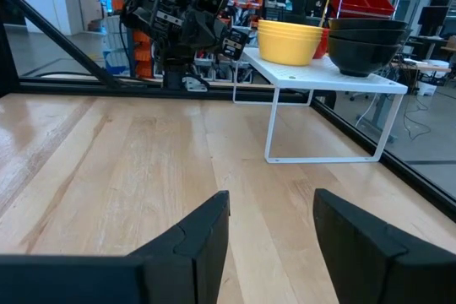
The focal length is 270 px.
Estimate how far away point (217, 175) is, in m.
0.400
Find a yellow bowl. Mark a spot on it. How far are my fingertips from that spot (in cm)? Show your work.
Where the fingertips would meet: pixel (269, 199), depth ≈ 10.9 cm
Yellow bowl: pixel (289, 51), depth ≈ 46.9 cm
Ahead = object depth - fingertip depth = 46.9 - 10.9 = 36.0 cm
Right of the fingertips ≈ 6.9 cm
Down from the fingertips ≈ -19.3 cm
Distance = sqrt(ahead^2 + right^2 + down^2) = sqrt(36.0^2 + 6.9^2 + (-19.3)^2) = 41.4 cm
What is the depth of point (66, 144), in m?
0.432
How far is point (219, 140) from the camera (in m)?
0.505
